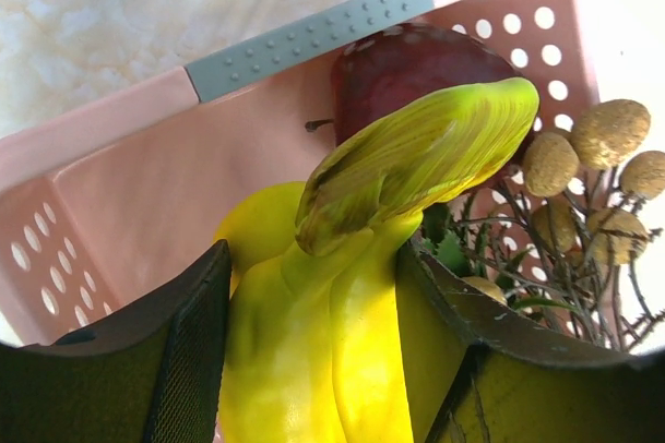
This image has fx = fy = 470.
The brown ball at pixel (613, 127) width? ~29mm.
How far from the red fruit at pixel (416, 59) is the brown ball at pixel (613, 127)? ~73mm.
